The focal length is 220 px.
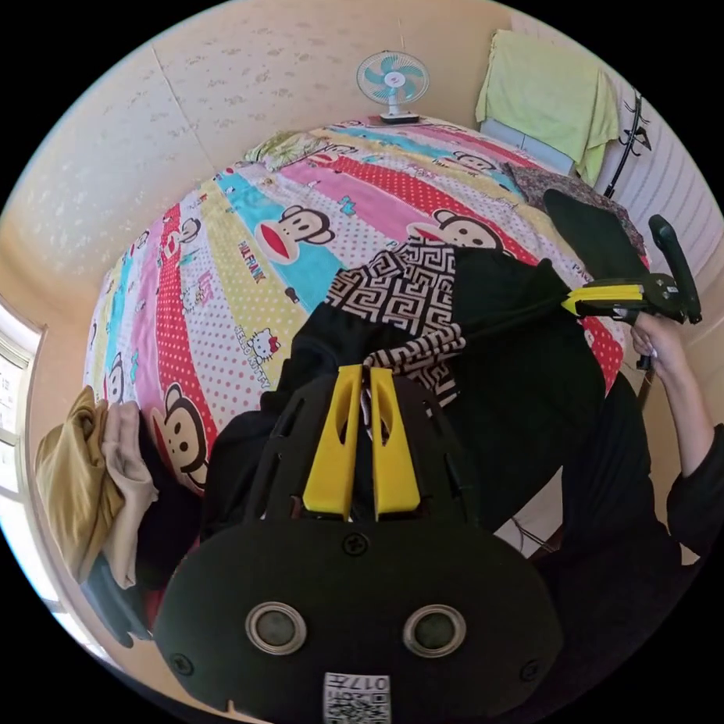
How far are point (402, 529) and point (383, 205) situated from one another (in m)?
0.54

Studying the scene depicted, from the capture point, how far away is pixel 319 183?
51.1 centimetres

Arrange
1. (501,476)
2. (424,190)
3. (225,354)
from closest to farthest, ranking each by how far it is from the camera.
(501,476)
(225,354)
(424,190)

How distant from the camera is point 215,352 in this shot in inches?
12.83

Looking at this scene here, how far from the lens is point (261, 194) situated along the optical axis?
54.6 centimetres

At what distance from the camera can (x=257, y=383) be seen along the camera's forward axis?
0.29 meters

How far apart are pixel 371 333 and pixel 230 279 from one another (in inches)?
12.96

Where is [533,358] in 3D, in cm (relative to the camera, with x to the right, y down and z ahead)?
(23.7, -0.7, 25.2)

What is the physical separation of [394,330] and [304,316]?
14.1 cm

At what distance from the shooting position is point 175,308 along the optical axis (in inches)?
15.38

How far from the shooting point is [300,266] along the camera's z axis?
37.7cm

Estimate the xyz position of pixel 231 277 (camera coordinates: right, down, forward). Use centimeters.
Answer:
(-26.7, -17.5, 39.2)

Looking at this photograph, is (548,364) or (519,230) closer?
(548,364)

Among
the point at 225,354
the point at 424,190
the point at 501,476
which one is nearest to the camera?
the point at 501,476

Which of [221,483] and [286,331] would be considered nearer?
[221,483]

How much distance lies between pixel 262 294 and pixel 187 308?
0.20 meters

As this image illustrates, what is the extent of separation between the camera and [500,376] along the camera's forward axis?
251 mm

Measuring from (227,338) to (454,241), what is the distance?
43.9cm

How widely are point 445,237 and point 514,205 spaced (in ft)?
0.90

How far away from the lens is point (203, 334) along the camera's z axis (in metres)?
0.35

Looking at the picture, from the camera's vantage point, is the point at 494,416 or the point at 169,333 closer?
the point at 494,416

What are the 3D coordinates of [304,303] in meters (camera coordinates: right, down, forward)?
(-0.092, -0.094, 0.340)

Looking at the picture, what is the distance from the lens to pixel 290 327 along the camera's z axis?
12.76 inches
